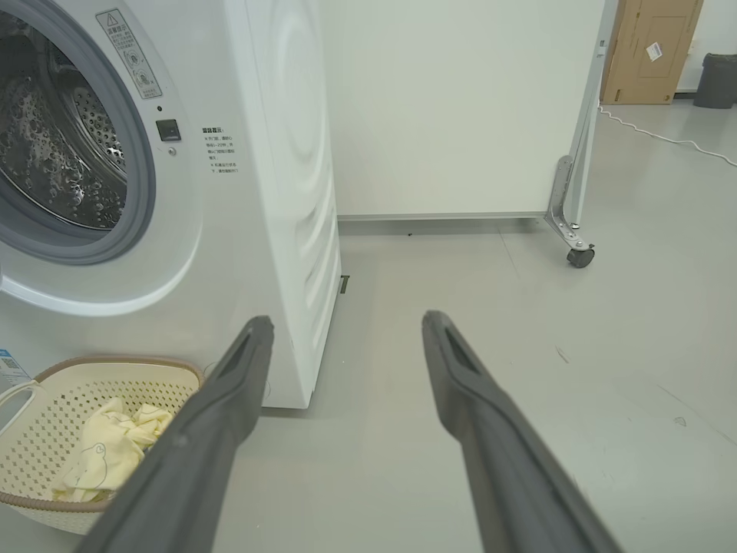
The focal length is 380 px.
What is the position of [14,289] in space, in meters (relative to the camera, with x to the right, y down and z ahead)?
(-0.522, 0.020, 0.529)

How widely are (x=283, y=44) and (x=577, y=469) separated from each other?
2.258ft

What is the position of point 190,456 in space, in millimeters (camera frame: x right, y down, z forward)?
(-32, 32, 67)

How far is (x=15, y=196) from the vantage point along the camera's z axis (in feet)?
1.652

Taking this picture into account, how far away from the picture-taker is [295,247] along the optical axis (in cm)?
52.9

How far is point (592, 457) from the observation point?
57.2cm

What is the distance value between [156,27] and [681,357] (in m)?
0.939

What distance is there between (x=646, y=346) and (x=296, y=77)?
785mm

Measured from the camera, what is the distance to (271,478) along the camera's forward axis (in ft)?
1.824

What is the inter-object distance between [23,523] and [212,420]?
0.707 meters

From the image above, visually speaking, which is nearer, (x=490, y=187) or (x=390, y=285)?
(x=390, y=285)

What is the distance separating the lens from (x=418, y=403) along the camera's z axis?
66.0 cm

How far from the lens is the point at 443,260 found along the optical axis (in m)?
1.041

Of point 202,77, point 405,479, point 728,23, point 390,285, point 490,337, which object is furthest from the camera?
point 728,23

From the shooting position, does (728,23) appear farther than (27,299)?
Yes

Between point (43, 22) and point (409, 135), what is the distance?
78.4cm

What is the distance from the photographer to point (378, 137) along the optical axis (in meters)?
0.990

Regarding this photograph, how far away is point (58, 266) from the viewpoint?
0.515 m

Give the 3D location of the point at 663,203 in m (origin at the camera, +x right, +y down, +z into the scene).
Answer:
(0.958, -0.235, 1.267)

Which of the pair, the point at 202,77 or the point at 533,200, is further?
the point at 533,200

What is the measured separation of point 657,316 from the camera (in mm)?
820

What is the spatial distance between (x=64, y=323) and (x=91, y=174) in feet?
0.797

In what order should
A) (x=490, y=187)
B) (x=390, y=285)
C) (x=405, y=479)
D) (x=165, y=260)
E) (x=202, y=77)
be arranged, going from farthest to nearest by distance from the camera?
1. (x=490, y=187)
2. (x=390, y=285)
3. (x=405, y=479)
4. (x=165, y=260)
5. (x=202, y=77)
